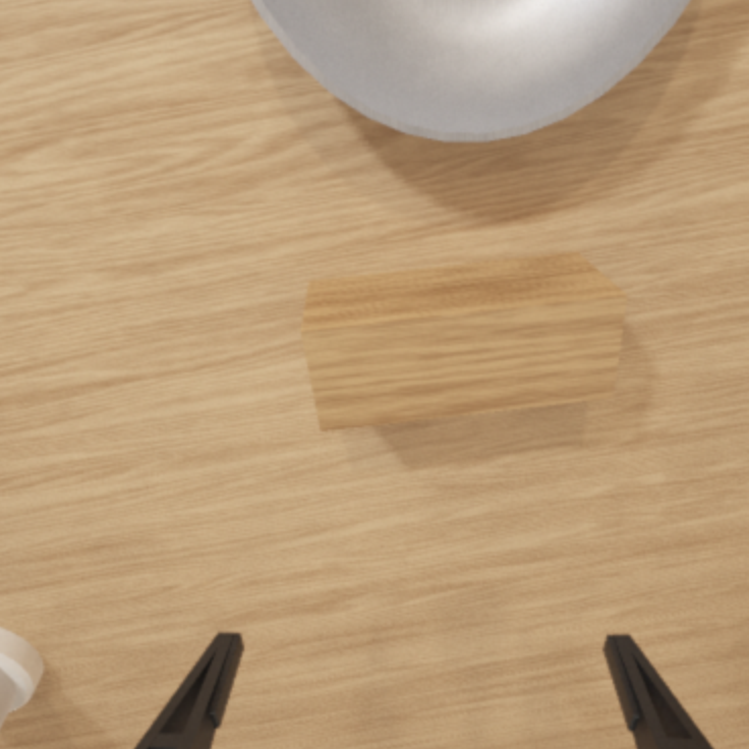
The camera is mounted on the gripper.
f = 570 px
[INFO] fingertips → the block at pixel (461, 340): 14.2 centimeters.
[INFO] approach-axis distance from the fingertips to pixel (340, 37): 17.2 centimeters.
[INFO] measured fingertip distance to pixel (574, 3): 24.0 centimeters.
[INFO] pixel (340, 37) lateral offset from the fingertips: Left: 3.1 centimeters.
